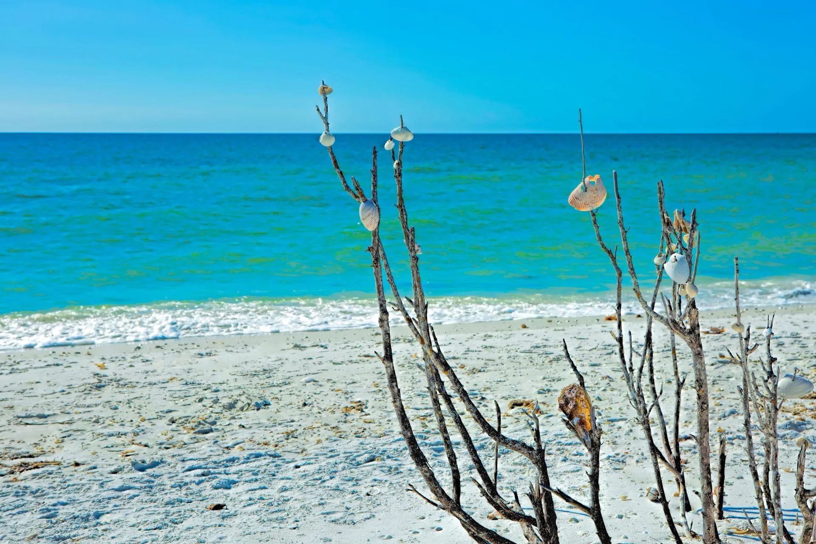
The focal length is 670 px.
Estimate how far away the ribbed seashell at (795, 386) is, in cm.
144.0
